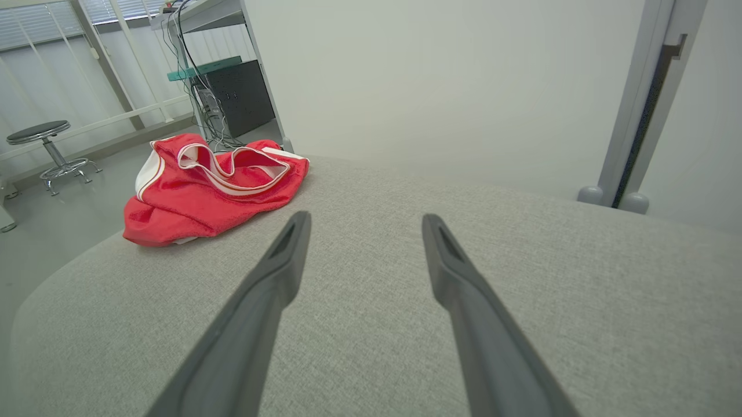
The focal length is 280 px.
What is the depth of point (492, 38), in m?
0.525
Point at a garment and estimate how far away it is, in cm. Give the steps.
Location: (202, 185)
Endpoints: (135, 186), (291, 200)
Size in pixels = √((291 - 135)² + (200 - 186)²) = 157 px
Real size ≈ 19.8 cm
Distance from the camera = focal length · real size / size in pixels = 280 · 19.8 / 157 = 35.3 cm
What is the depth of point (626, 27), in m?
0.405
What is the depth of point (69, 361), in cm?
22.8
